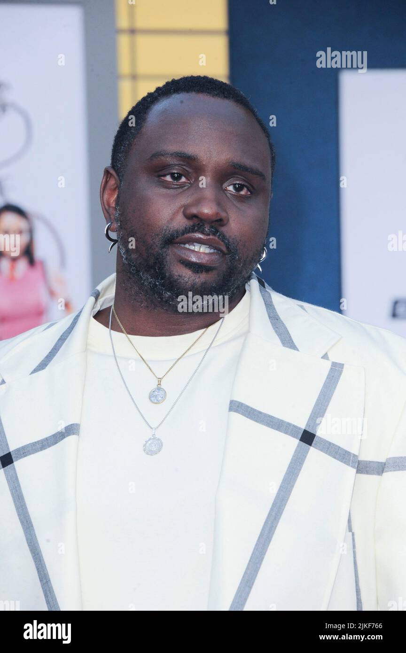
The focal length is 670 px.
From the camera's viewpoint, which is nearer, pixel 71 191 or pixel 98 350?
pixel 98 350

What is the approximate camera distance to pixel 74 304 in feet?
11.6

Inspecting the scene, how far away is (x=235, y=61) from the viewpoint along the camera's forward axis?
141 inches

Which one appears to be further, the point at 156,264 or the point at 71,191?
the point at 71,191

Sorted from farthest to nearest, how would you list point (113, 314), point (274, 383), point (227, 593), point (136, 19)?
point (136, 19), point (113, 314), point (274, 383), point (227, 593)

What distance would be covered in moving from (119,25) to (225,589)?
295cm

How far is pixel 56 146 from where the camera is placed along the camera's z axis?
3.48m

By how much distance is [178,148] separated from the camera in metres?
1.92

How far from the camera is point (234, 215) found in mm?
1901

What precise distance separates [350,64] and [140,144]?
6.74ft

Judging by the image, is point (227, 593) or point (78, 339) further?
point (78, 339)

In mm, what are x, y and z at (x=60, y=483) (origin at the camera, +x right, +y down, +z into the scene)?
(-371, 409, 1737)

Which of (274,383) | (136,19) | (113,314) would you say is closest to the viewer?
(274,383)

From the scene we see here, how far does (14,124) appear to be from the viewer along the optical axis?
3.48m

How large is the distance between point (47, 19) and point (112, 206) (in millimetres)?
1810

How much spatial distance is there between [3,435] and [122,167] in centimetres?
92

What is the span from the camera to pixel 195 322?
2043mm

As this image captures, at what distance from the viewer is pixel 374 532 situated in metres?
1.69

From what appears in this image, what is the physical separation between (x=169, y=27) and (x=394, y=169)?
56.3 inches

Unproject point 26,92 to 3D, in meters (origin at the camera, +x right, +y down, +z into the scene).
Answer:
(-0.92, -1.22, 3.48)

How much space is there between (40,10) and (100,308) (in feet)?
6.66

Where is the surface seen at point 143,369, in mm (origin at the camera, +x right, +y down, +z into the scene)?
(-177, 127, 1986)

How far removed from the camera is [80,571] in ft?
5.57
